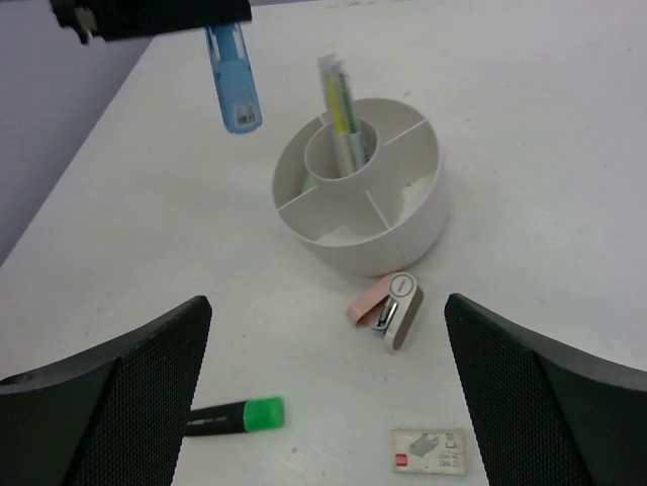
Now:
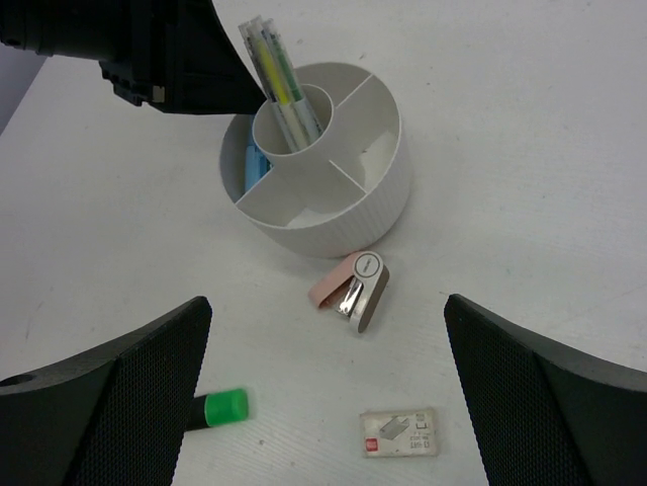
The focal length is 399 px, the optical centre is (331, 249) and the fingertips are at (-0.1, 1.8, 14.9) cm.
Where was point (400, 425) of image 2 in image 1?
[429, 443]
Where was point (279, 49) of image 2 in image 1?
[345, 86]
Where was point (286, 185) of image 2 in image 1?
[329, 205]
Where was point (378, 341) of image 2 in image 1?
[411, 360]
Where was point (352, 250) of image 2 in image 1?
[388, 271]
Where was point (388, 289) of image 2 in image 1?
[422, 310]
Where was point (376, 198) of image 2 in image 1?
[414, 223]
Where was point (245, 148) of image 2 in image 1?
[304, 175]
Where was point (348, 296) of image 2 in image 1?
[383, 314]
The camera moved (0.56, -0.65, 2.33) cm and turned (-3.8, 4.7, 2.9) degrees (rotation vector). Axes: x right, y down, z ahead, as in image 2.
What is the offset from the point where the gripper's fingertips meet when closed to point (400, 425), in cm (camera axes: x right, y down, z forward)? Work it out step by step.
Same point in image 1: (429, 443)
Lens distortion: small
Without the rotation = (429, 443) rotated by (3.8, -4.7, -2.9) degrees = (401, 404)
Parallax in y = 404 - 425 = -21 px
Pixels from centre = 404 - 249 = 155 px
Depth = (focal length * move down - pixels from centre * move ahead) / parallax = (399 * (-0.65) - 155 * 2.33) / (-21) = (-259.35 - 361.15) / (-21) = -620.5 / (-21) = 29.5 cm
Right of the camera = (x - centre x) * depth / focal length = (400 - 331) * 29.5 / 399 = 5.1 cm
Down from the camera = (y - centre y) * depth / focal length = (425 - 249) * 29.5 / 399 = 13.0 cm
From the fingertips = (right, down, depth) - fingertips = (5.1, 13.0, 29.5) - (-0.1, 1.8, 14.9) = (5.2, 11.2, 14.6) cm
Between the fingers? no
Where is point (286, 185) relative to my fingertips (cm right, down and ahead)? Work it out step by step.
Same point in image 1: (329, 205)
Lens distortion: small
Without the rotation = (329, 205) rotated by (3.8, -4.7, -2.9) degrees = (293, 179)
Parallax in x = 293 - 286 = 7 px, too small to triangulate
Estimated depth ≈ 31.5 cm
Right of the camera = (x - centre x) * depth / focal length = (286 - 331) * 31.5 / 399 = -3.6 cm
Down from the camera = (y - centre y) * depth / focal length = (185 - 249) * 31.5 / 399 = -5.1 cm
From the fingertips = (right, down, depth) - fingertips = (-3.6, -5.1, 31.5) - (-0.1, 1.8, 14.9) = (-3.5, -6.9, 16.6) cm
Between the fingers? no
